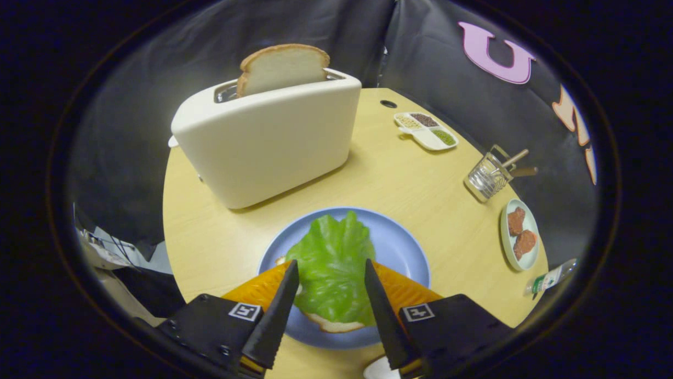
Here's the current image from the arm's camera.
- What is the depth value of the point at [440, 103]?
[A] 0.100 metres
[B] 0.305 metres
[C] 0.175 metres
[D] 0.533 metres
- D
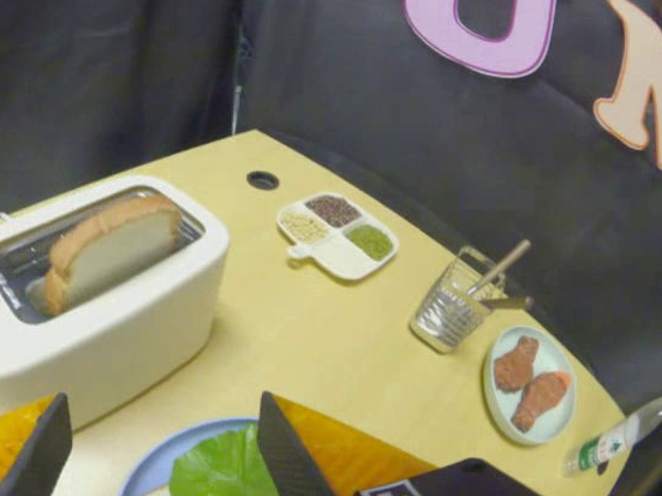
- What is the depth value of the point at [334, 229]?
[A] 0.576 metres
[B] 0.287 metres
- A
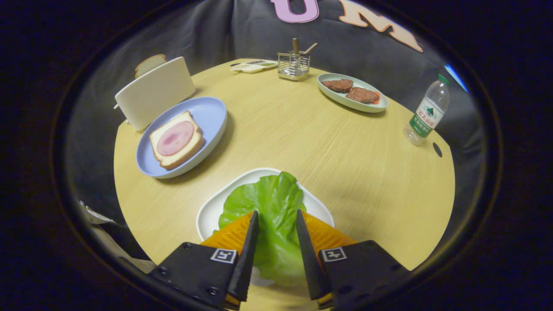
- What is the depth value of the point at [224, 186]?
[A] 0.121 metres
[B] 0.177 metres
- B
